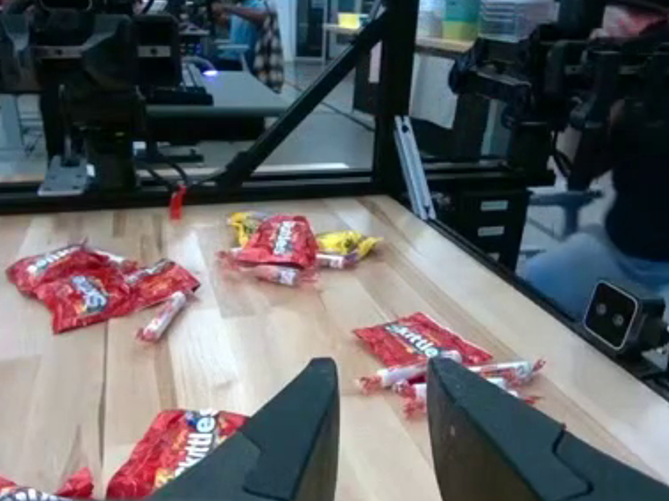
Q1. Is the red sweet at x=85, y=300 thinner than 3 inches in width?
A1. Yes

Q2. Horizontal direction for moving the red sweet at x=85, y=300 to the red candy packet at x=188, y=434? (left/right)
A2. Right

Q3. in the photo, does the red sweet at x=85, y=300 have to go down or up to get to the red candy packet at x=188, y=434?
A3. Down

